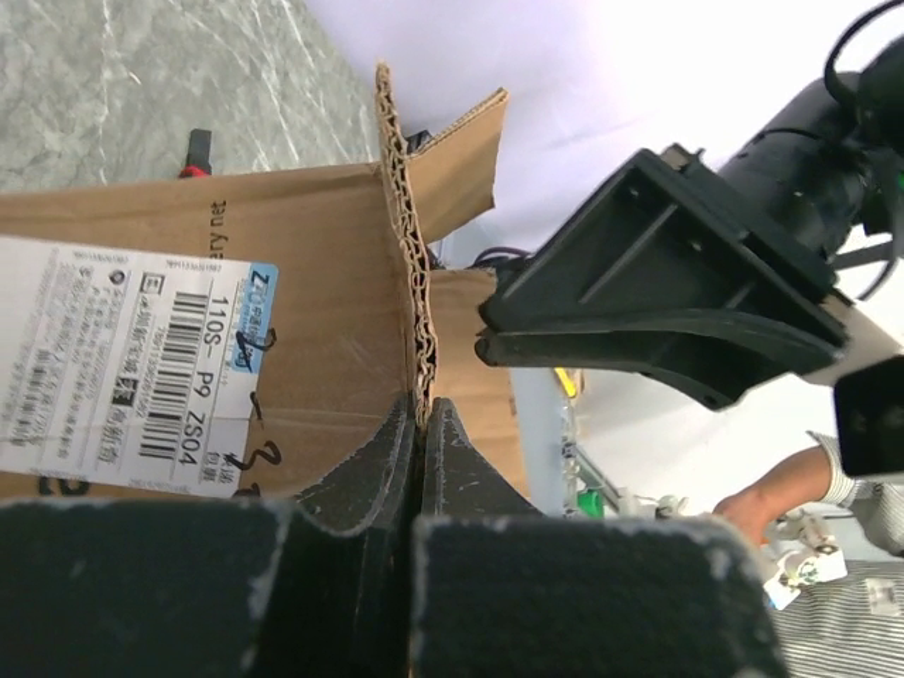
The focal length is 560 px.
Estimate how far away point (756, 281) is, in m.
0.190
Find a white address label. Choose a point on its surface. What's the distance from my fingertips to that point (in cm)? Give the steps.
Where the fingertips would meet: pixel (428, 408), depth: about 14.9 cm
White address label: pixel (127, 370), depth: about 17.1 cm
Forward = object depth - fingertip depth = 17.1 - 14.9 = 2.2 cm
Right of the fingertips: about -9.4 cm
Down from the fingertips: about -0.9 cm
Total distance = sqrt(forward^2 + right^2 + down^2) = sqrt(2.2^2 + (-9.4)^2 + (-0.9)^2) = 9.7 cm
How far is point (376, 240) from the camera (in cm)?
18.3
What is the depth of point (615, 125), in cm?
73.2
